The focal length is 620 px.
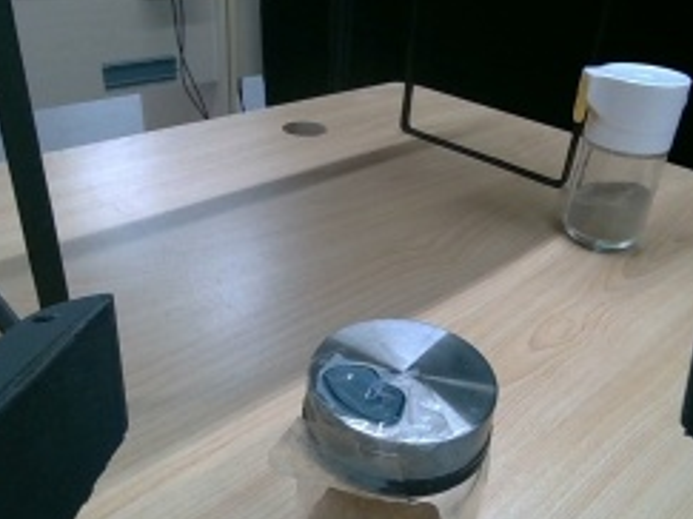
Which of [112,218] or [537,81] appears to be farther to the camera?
[537,81]

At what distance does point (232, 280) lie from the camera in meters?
0.472

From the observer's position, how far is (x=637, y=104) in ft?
1.731

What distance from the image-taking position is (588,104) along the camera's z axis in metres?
0.558

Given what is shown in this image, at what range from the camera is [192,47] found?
193.1cm

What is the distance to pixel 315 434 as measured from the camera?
20.8 centimetres

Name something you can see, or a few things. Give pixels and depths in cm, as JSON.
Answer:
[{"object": "steel-lidded jar", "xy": [389, 474], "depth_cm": 20.0}]

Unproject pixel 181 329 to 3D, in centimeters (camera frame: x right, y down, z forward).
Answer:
(-11.1, 4.7, 41.2)

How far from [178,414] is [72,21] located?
1.657 meters

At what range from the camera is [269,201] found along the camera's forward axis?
2.015 feet

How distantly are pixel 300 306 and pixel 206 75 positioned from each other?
173.1cm

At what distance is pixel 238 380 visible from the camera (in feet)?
1.209

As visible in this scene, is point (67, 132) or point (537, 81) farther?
point (67, 132)

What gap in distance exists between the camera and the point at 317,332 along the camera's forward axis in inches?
16.51

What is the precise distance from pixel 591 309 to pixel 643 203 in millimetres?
154

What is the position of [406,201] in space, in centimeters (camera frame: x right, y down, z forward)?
(6.0, -5.9, 63.2)

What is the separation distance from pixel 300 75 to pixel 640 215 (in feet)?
5.229
